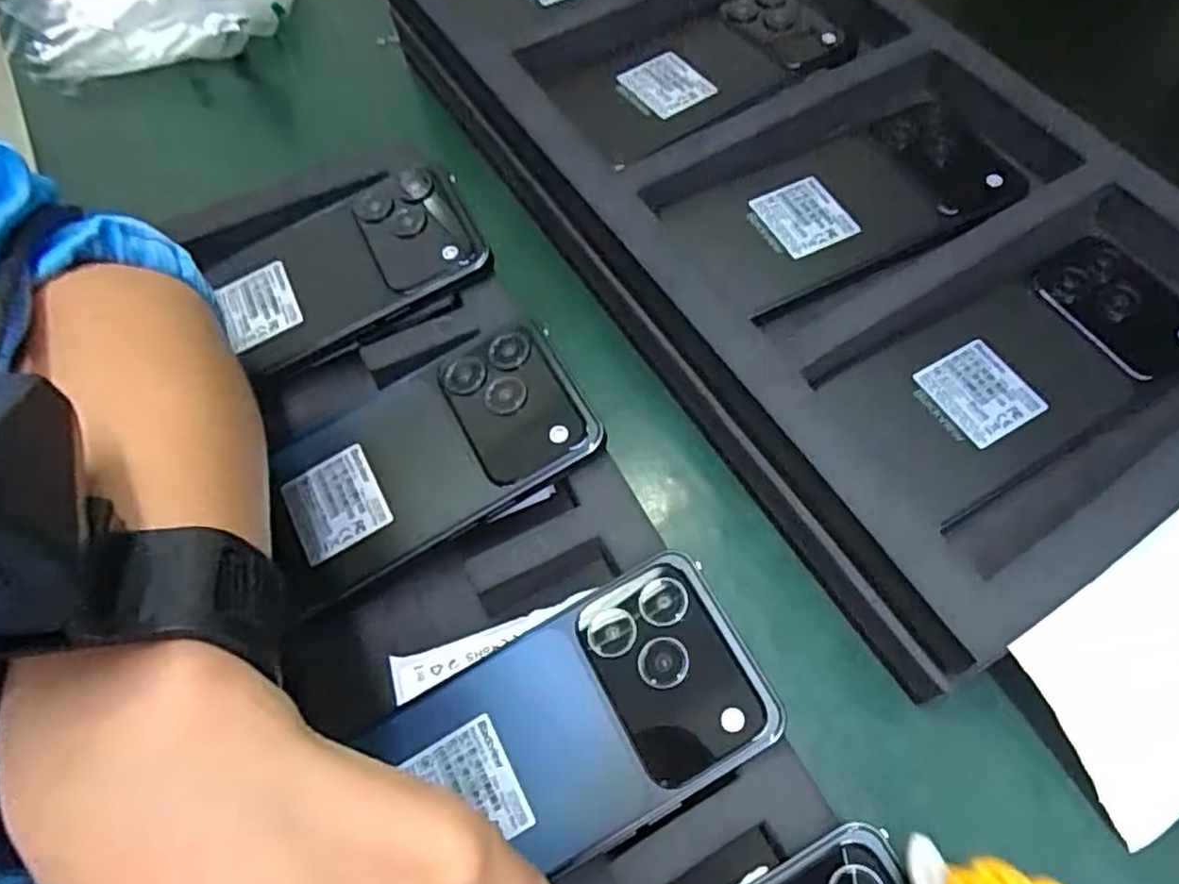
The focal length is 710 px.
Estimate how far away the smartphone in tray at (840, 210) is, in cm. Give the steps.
Edges: (700, 268), (997, 152)
Actual size ≈ 14.3 cm
Size in the image = √((997 − 700)² + (268 − 152)²) = 319 px
Depth = focal length × actual size / size in the image = 710 × 14.3 / 319 = 31.8 cm
